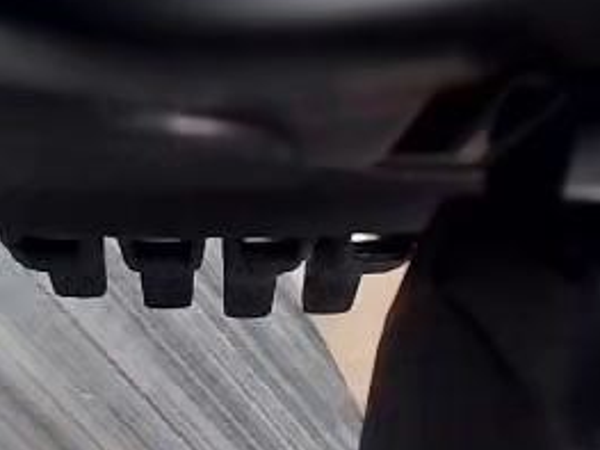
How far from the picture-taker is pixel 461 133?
5.5 centimetres

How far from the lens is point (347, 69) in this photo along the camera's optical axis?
0.156 ft

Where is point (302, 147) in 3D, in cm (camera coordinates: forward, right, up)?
(5.4, 0.0, 0.6)

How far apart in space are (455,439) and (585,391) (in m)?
0.01

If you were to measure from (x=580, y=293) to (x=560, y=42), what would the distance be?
15 millimetres

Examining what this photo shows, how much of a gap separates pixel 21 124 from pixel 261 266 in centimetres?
7.9

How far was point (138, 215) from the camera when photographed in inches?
2.84

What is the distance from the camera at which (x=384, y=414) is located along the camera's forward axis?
6.2 cm

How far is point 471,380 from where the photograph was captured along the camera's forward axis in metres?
0.05

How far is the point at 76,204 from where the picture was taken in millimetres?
69

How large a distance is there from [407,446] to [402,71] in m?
0.03

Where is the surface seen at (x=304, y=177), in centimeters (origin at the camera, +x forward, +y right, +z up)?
(5.9, 0.0, 0.4)

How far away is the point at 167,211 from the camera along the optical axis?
2.79 inches

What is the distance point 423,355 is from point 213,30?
2.9 centimetres

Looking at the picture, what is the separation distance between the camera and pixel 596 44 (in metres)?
0.05

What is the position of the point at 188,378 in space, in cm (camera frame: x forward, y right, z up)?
(62.6, -10.5, -14.2)

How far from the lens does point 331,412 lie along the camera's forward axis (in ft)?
2.32
